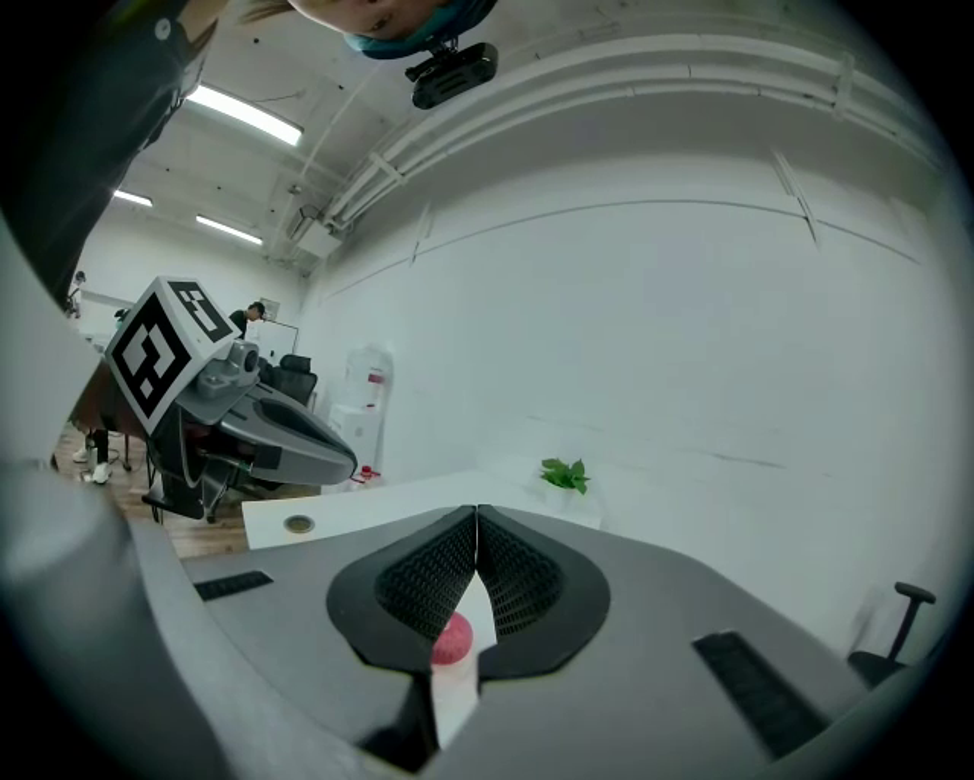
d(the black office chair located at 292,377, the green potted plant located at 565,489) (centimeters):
239
